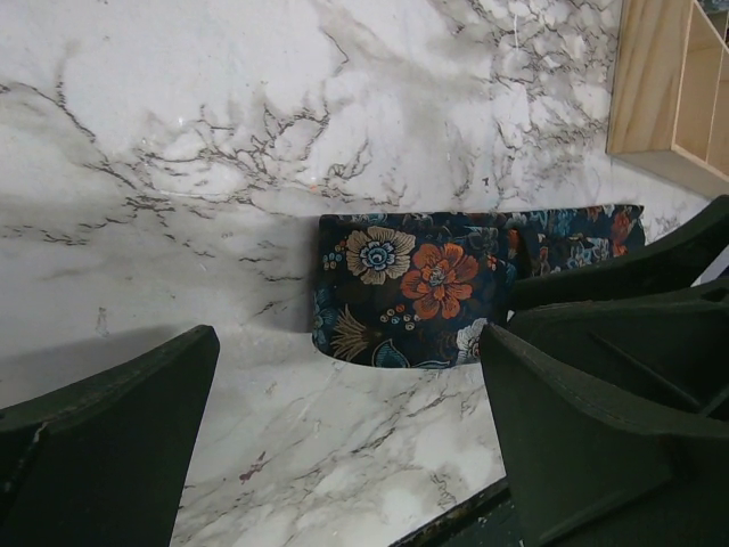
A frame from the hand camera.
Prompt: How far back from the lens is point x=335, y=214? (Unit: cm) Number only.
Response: 19.7

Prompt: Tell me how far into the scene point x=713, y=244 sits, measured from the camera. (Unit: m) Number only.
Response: 0.209

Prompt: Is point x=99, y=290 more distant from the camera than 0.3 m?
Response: No

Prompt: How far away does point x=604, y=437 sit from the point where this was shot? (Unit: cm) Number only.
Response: 7.2

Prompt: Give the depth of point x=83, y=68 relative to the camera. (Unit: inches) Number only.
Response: 5.1

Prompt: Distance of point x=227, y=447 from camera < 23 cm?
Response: Yes

